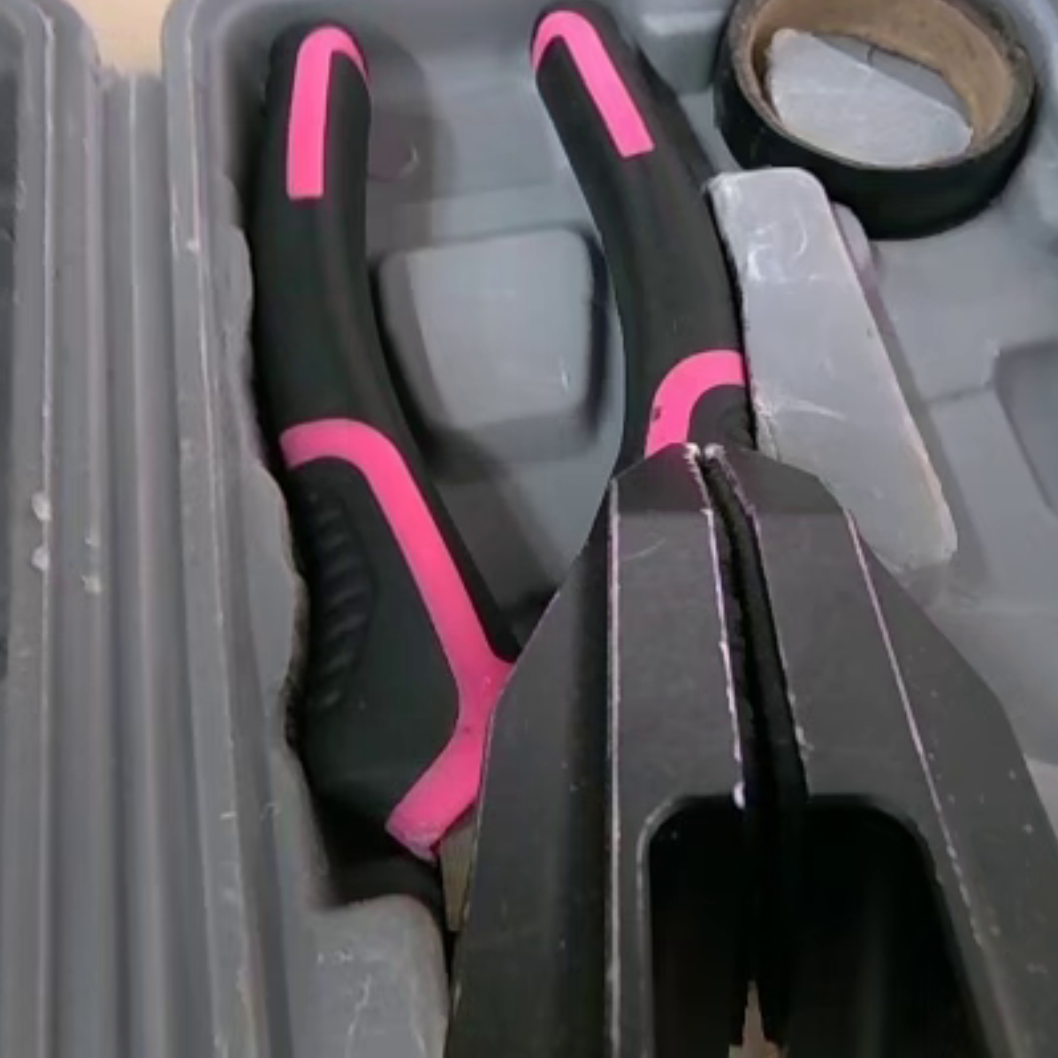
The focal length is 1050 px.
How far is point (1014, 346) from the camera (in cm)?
12.1
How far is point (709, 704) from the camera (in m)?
0.06
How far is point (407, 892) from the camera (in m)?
0.08
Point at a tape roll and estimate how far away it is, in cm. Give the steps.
Position in the image: (905, 9)
Edge pixels: (735, 8), (1014, 162)
Size in pixels = √((1014 - 735)² + (162 - 8)²) = 319 px
True size ≈ 3.8 cm
Depth = focal length × true size / size in pixels = 1050 × 3.8 / 319 = 12.5 cm
